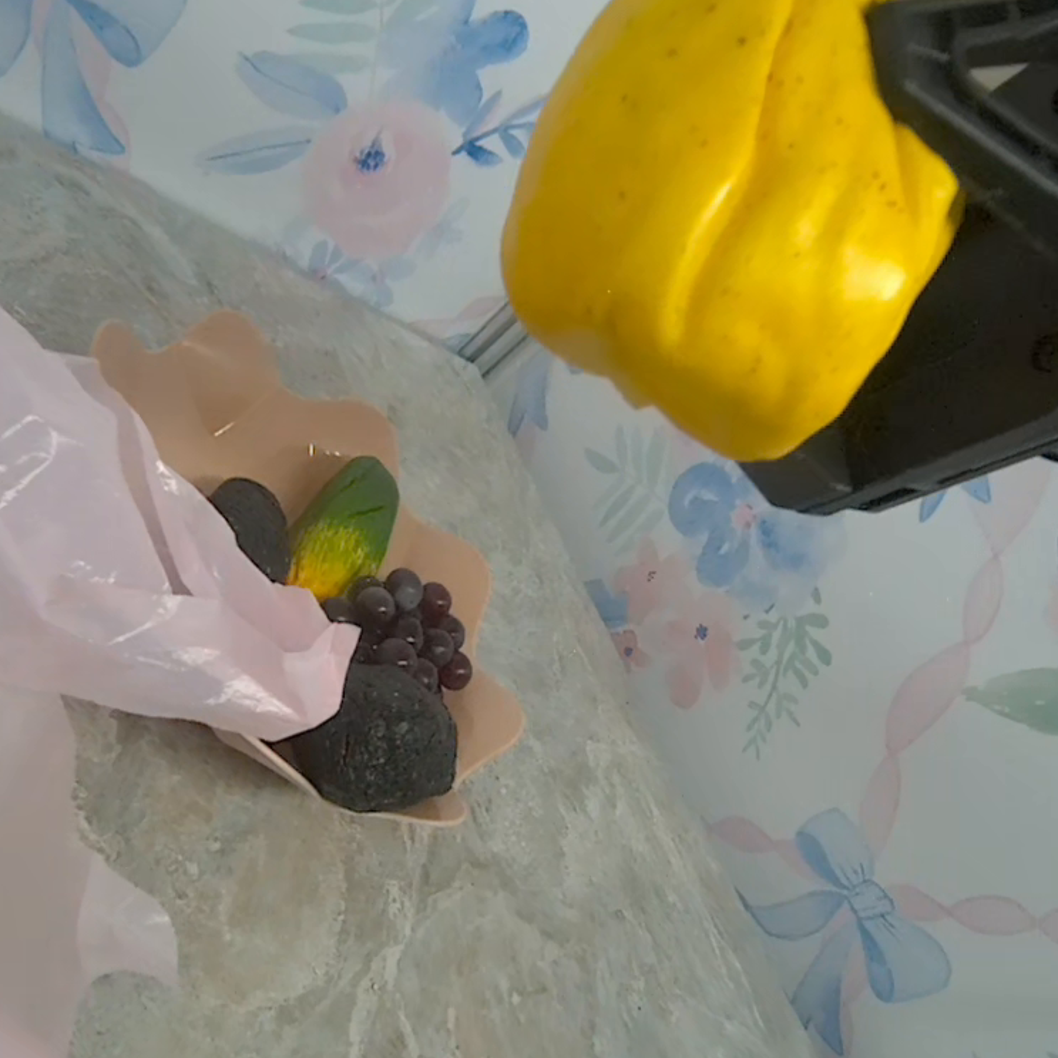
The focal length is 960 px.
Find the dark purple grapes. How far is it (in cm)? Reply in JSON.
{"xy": [412, 625], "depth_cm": 43.9}
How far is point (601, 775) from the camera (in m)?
0.69
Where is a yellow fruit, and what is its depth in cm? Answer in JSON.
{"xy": [718, 184], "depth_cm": 14.0}
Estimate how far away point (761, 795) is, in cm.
81.0
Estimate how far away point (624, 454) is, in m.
0.90
